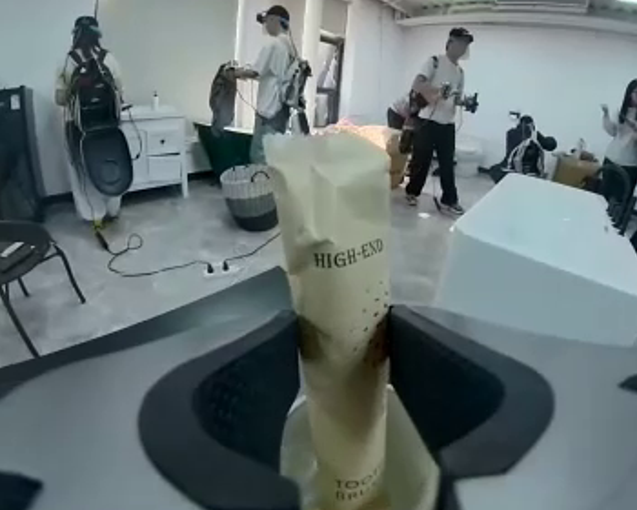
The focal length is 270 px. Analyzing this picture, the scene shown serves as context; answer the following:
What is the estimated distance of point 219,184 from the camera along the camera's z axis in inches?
106.50

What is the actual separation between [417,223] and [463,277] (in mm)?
1378

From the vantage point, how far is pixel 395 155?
9.058 ft

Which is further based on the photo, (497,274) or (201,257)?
(201,257)

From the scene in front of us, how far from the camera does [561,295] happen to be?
76.7 centimetres

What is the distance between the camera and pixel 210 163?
2.538 m

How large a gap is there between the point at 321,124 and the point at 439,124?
7.326 feet

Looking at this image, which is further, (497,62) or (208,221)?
(497,62)

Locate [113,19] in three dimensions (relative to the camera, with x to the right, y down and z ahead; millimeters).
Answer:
(-1910, -1927, 1538)

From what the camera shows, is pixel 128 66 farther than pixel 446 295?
Yes

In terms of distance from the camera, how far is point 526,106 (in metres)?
3.094

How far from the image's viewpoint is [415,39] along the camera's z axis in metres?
3.740

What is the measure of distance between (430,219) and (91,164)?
2659 mm

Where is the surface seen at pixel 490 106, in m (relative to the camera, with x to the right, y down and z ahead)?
(2.795, -2.242, 3.484)

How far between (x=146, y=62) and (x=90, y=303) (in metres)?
2.209

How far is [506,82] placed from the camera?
123.10 inches

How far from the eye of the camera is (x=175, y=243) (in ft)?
5.809

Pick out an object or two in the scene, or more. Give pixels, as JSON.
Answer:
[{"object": "wrapped toothbrush", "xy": [346, 263]}]
